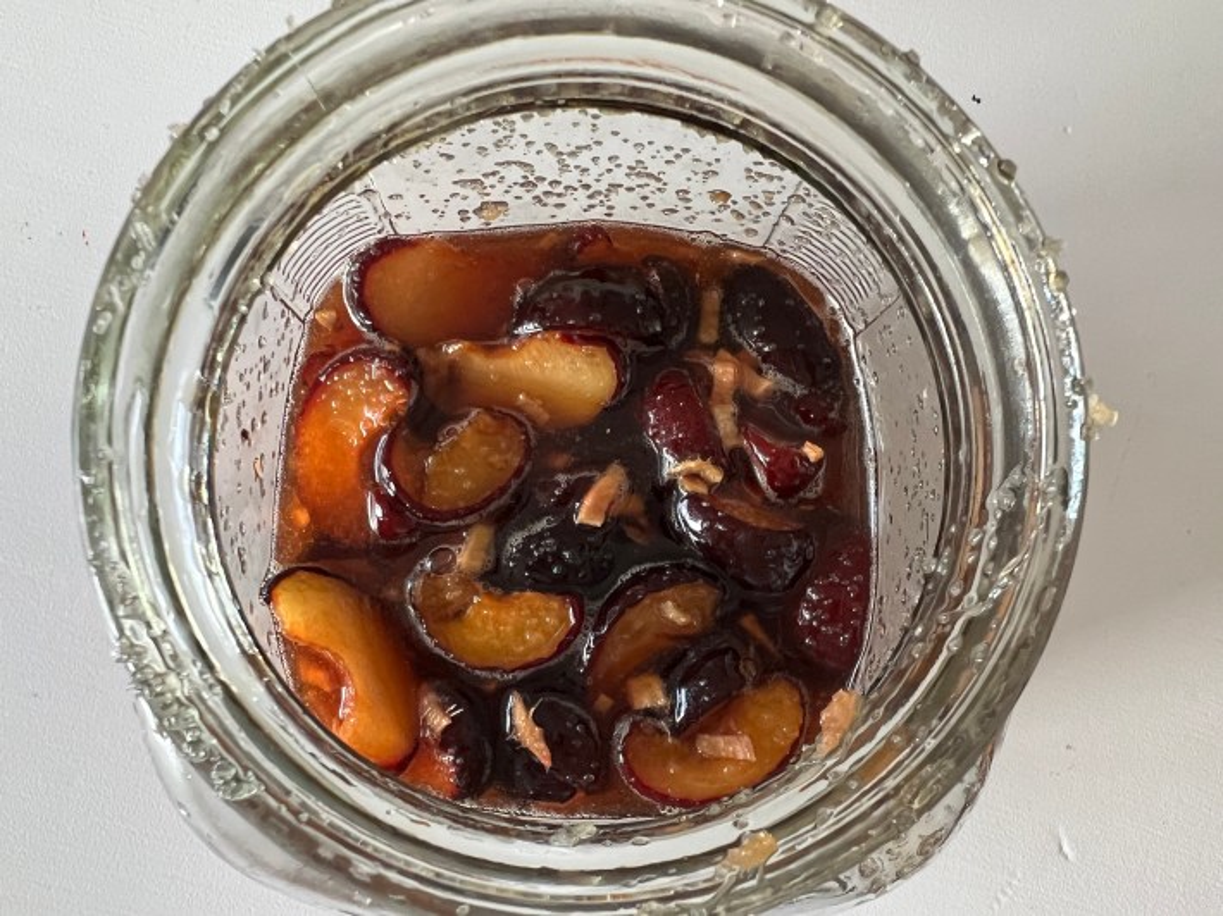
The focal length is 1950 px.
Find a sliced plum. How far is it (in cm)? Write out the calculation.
Position in the image: (527, 377)
Endpoints: (424, 374), (622, 379)
Size in pixels = sqrt((622 - 424)**2 + (379 - 374)**2) = 198 px
Physical size ~ 3.0 cm
Depth = focal length * physical size / size in pixels = 1950 * 3.0 / 198 = 29.5 cm
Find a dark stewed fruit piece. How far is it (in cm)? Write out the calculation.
Position in the image: (610, 303)
Endpoints: (517, 303), (689, 303)
Size in pixels = 689 - 517 = 172 px
Physical size ~ 2.6 cm
Depth = focal length * physical size / size in pixels = 1950 * 2.6 / 172 = 29.5 cm
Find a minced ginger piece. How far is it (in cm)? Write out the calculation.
Position in the image: (726, 398)
Endpoints: (722, 350), (729, 448)
Size in pixels = sqrt((729 - 722)**2 + (448 - 350)**2) = 98 px
Physical size ~ 1.5 cm
Depth = focal length * physical size / size in pixels = 1950 * 1.5 / 98 = 29.8 cm
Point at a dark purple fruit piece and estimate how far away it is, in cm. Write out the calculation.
Position in the image: (717, 748)
Endpoints: (626, 780), (805, 715)
Size in pixels = sqrt((805 - 626)**2 + (780 - 715)**2) = 190 px
Physical size ~ 2.9 cm
Depth = focal length * physical size / size in pixels = 1950 * 2.9 / 190 = 29.8 cm
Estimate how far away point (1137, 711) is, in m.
0.358
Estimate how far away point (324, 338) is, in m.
0.311
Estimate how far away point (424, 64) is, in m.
0.282
